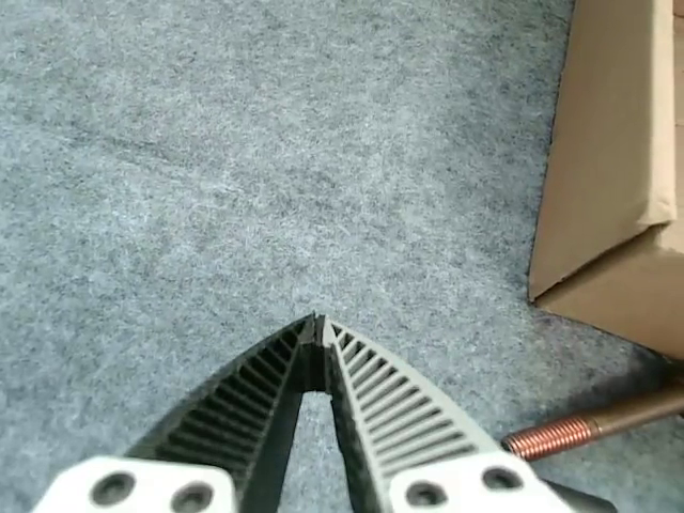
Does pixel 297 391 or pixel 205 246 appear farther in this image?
pixel 205 246

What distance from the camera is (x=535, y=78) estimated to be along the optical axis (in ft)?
0.691

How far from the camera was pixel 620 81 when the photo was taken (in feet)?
0.487

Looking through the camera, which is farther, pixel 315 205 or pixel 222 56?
pixel 222 56

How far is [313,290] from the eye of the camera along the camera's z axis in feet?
0.534

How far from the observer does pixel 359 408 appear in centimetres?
9.2

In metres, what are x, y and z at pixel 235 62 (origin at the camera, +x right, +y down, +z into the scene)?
(-0.043, -0.079, 0.197)

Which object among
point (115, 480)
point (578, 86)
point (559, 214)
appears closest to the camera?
point (115, 480)

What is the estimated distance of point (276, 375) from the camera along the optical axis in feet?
0.340

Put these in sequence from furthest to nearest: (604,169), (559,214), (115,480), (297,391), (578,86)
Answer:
1. (578,86)
2. (559,214)
3. (604,169)
4. (297,391)
5. (115,480)

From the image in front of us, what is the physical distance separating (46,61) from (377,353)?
17.6cm

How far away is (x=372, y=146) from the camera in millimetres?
187

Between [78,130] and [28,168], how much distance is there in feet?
0.071

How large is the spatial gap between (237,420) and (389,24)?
18.7 centimetres

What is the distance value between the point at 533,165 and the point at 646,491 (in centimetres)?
11.9

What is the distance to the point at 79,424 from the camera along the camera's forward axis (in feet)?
0.459

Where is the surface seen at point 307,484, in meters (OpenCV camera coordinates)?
(-0.010, 0.066, 0.140)

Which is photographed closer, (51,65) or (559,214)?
(559,214)

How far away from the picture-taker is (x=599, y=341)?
0.166 meters

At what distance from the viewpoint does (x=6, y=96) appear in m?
0.179

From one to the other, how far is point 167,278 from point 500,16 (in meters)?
0.188

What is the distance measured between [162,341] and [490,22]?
195 millimetres

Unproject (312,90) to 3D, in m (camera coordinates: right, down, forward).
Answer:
(-0.012, -0.067, 0.196)
